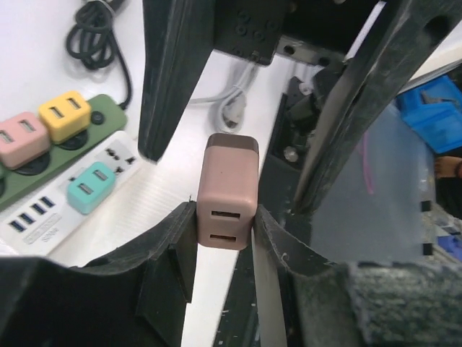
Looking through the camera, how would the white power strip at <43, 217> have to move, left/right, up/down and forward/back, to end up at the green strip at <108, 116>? 0.037 m to the right / 0.110 m up / 0.059 m forward.
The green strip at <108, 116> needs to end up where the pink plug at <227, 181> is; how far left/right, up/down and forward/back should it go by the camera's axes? 0.144 m to the right / 0.072 m down / 0.205 m back.
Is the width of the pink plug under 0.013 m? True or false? False.
